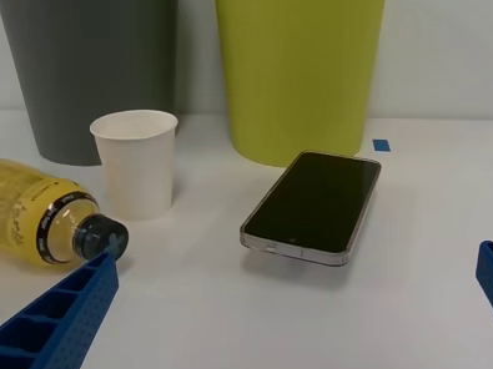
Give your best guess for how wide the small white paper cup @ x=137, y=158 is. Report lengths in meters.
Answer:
0.057
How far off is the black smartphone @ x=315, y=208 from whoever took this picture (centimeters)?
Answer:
38.1
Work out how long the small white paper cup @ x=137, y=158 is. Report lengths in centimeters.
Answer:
10.0
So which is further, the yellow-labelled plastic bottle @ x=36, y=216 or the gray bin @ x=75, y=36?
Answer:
gray bin
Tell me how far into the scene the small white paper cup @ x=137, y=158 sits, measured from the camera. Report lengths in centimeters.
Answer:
40.0
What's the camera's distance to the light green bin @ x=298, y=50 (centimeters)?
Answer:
48.5
